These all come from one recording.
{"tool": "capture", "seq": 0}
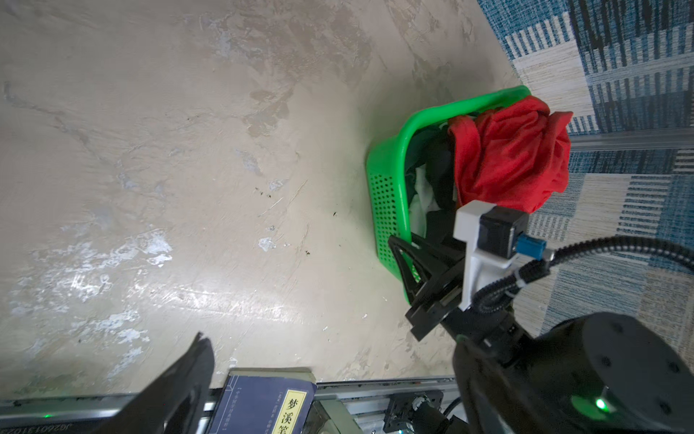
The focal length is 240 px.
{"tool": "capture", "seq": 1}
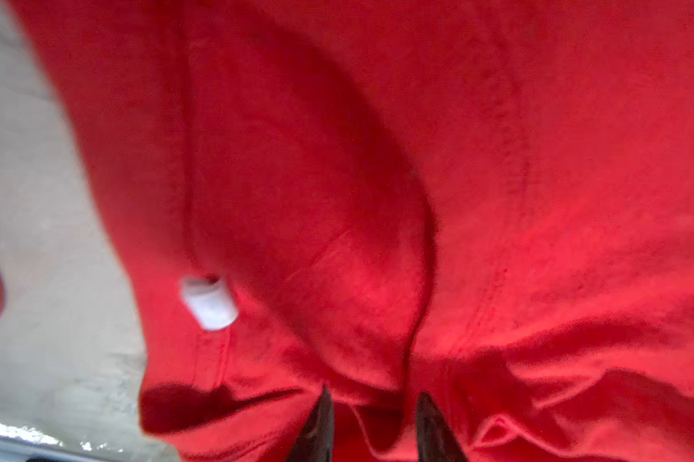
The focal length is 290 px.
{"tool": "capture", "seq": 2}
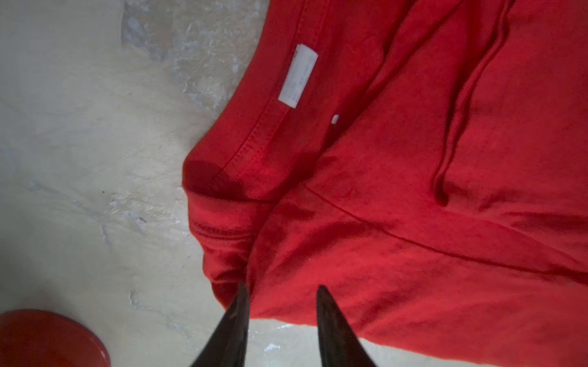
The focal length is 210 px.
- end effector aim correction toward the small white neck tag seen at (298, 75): Right: 0.3 in, up: 3.3 in
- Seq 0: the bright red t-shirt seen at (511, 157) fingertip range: 14.3 in
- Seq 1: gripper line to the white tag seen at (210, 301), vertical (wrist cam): Up: 1.1 in
